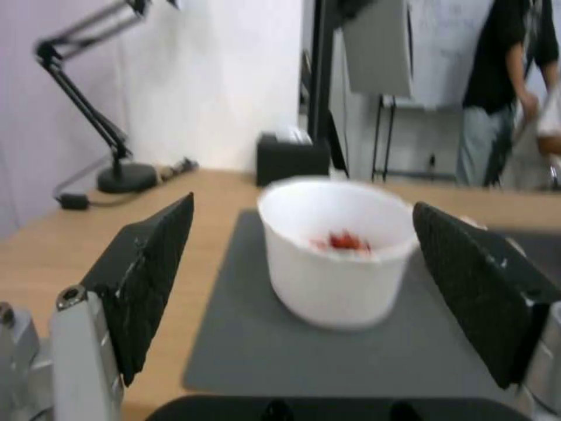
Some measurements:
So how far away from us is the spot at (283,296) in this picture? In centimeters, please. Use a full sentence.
The depth of the spot at (283,296) is 38.1 cm.
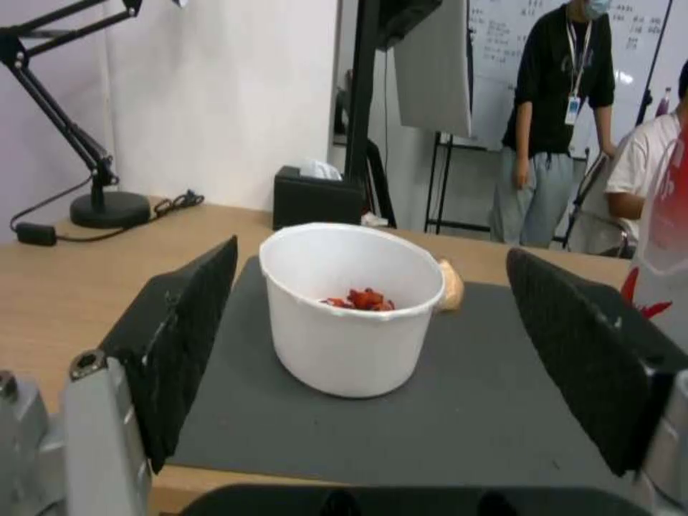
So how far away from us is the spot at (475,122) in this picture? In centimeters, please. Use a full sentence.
The depth of the spot at (475,122) is 276.4 cm.
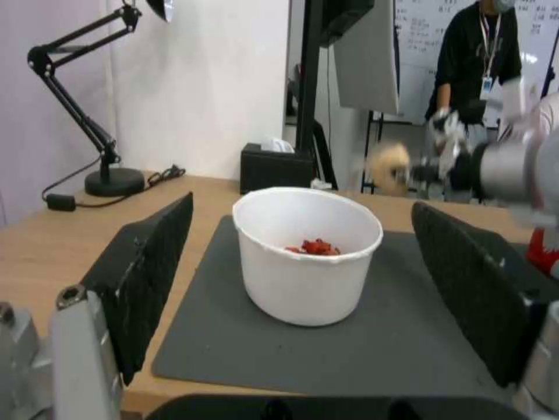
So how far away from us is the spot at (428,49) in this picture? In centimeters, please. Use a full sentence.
The depth of the spot at (428,49) is 260.5 cm.
